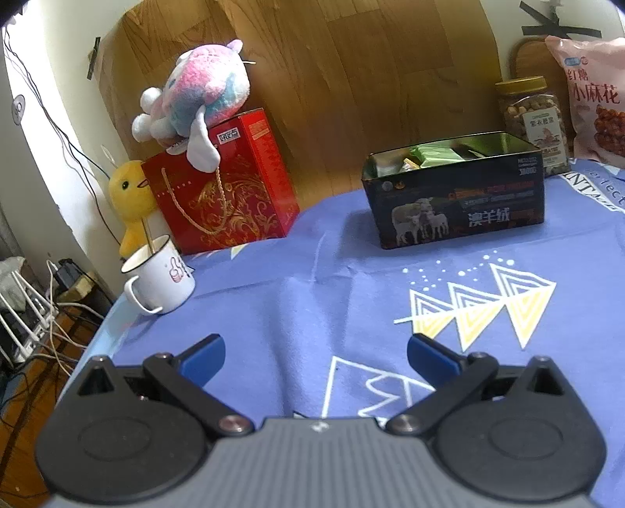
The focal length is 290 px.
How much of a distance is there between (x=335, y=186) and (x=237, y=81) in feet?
0.804

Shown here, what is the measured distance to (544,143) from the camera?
0.296 meters

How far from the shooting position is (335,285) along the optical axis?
28.8cm

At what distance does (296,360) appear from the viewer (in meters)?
0.225

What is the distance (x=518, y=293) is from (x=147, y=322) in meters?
0.447

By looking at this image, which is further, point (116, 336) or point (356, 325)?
point (116, 336)

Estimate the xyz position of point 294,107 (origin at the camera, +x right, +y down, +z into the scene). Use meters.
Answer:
(-0.042, -0.263, 0.427)

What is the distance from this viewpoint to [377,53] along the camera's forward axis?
35.2 cm

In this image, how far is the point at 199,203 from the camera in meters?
0.431

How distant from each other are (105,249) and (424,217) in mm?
750

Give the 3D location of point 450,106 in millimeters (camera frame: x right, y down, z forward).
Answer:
(210, -260, 383)

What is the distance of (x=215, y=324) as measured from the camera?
303 millimetres

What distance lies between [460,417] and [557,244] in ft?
0.859

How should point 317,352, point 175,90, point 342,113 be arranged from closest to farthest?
1. point 317,352
2. point 175,90
3. point 342,113

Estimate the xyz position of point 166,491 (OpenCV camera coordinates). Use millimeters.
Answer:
(-28, 41, 36)

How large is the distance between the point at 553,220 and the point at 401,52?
0.325 metres

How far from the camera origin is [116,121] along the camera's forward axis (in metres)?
0.478

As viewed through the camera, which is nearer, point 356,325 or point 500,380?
point 500,380

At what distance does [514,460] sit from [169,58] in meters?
0.647

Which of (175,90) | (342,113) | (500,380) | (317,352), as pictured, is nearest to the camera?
(500,380)

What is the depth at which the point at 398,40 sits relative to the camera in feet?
1.087

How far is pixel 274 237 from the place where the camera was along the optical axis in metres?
0.431
